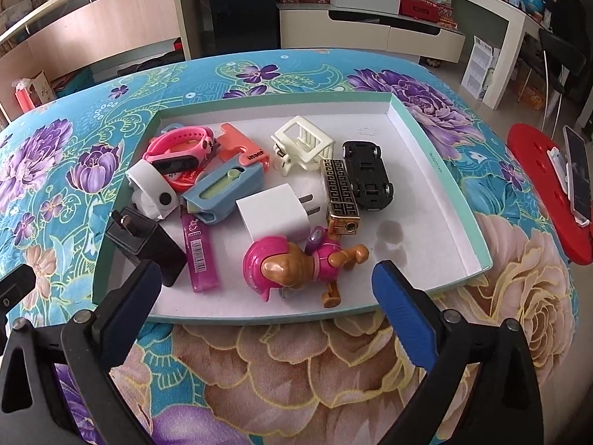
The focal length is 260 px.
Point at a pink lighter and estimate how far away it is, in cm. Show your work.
Location: (199, 249)
Endpoints: (185, 253), (211, 247)
Size in pixels = √((211 − 185)² + (253 − 247)²) = 27 px
Real size ≈ 2.0 cm
Depth = focal length × real size / size in pixels = 260 × 2.0 / 27 = 19.3 cm
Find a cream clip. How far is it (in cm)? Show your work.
Location: (300, 144)
Endpoints: (276, 167), (320, 130)
Size in pixels = √((320 − 276)² + (167 − 130)²) = 57 px
Real size ≈ 5.3 cm
Depth = focal length × real size / size in pixels = 260 × 5.3 / 57 = 24.2 cm
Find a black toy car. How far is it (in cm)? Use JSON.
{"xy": [368, 169], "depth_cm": 19.9}
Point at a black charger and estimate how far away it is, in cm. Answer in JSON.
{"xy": [148, 241], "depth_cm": 14.4}
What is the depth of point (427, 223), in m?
0.188
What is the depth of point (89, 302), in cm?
16.0
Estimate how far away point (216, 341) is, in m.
0.147
